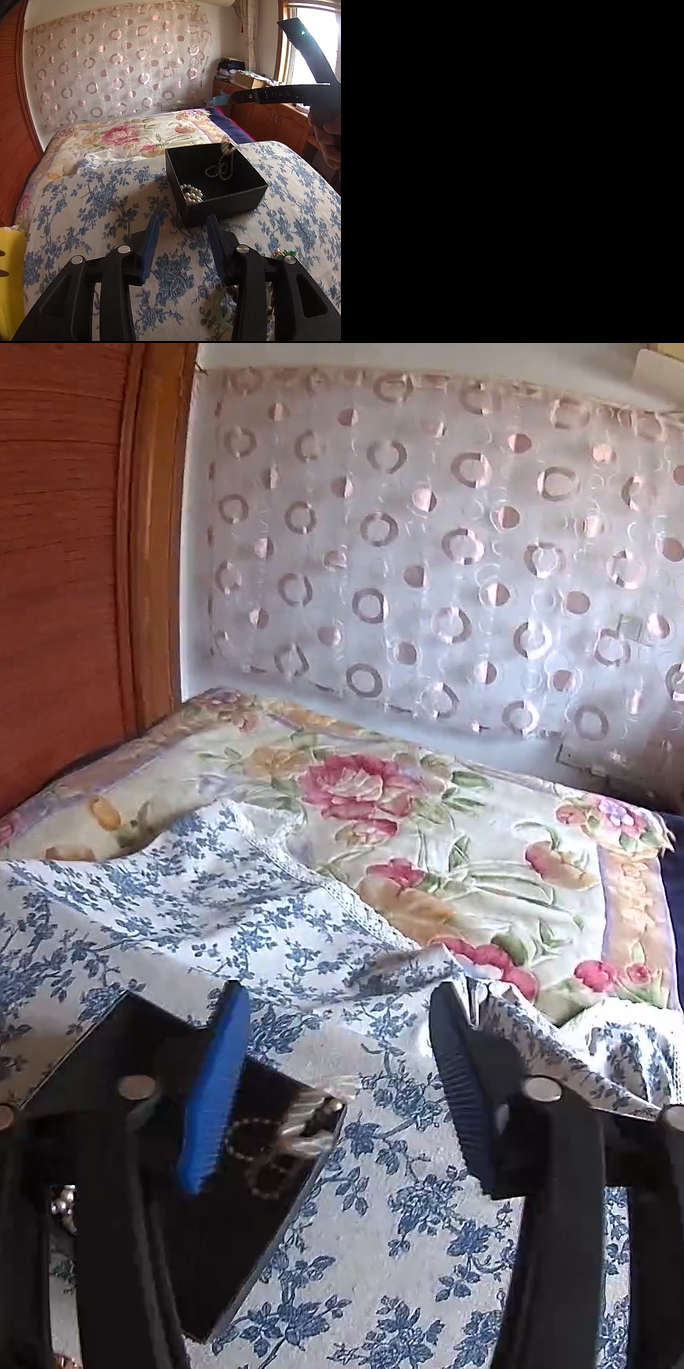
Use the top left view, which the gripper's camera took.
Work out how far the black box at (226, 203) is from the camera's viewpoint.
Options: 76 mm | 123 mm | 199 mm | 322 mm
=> 199 mm
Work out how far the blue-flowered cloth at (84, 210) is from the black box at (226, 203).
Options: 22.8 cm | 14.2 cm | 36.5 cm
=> 22.8 cm
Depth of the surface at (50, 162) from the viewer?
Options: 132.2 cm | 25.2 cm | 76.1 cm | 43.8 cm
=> 76.1 cm
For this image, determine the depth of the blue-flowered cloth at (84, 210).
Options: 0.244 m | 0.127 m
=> 0.244 m
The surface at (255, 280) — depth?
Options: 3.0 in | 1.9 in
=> 1.9 in
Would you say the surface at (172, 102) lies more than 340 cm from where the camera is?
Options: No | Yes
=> No
